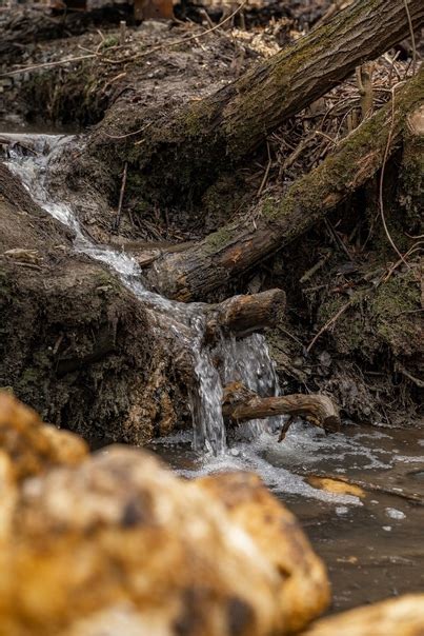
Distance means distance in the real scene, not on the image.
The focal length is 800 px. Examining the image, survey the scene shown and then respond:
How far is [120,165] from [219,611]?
6007 mm

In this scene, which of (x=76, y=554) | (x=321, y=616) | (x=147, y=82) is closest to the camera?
(x=76, y=554)

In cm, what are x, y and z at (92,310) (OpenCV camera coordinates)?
(-75, -5, 503)

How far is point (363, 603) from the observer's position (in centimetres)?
325

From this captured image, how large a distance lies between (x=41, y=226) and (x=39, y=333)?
134 cm

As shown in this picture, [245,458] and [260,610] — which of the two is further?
[245,458]

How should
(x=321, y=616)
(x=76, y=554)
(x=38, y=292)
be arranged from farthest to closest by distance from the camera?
(x=38, y=292), (x=321, y=616), (x=76, y=554)

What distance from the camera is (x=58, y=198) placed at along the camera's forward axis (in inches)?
275

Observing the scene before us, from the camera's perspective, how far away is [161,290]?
6.25m

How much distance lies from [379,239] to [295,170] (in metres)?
1.06

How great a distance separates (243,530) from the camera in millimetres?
2336

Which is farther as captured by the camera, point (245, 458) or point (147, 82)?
point (147, 82)

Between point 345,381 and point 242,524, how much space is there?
3.92 m

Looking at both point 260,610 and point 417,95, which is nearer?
point 260,610

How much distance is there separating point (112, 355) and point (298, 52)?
316 cm

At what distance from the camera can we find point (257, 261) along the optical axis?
6.42 meters

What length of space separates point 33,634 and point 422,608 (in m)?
1.13

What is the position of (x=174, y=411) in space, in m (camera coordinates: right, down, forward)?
(-0.26, 0.64, 5.54)

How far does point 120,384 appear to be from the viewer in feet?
17.5

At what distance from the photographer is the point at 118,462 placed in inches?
73.2

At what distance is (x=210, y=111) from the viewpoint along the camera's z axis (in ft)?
23.3

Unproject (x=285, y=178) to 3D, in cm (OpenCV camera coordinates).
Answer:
(65, -123, 711)

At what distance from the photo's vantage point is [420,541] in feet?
13.2
